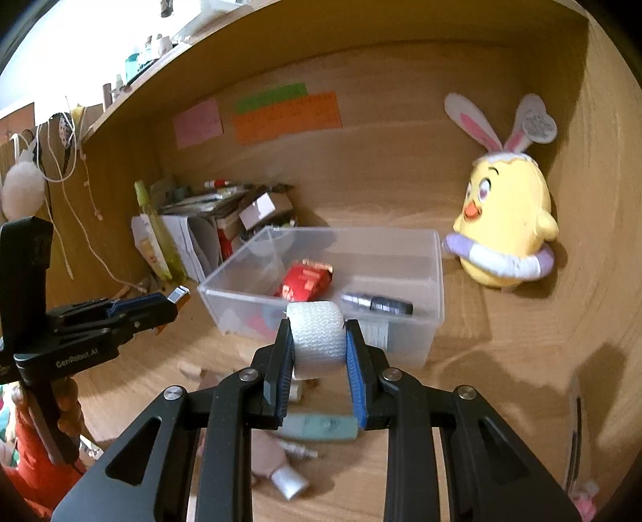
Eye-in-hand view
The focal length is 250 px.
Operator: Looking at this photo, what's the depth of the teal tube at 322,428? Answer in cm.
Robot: 17.1 cm
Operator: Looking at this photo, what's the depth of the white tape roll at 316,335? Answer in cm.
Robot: 11.1 cm
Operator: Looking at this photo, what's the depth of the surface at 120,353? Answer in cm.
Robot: 29.0 cm
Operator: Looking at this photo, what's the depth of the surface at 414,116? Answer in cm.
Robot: 30.8 cm
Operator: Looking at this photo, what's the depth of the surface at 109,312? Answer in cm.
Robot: 15.5 cm
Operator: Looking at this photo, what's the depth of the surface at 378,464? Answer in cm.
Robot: 14.4 cm
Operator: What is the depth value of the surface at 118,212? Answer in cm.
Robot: 41.6 cm
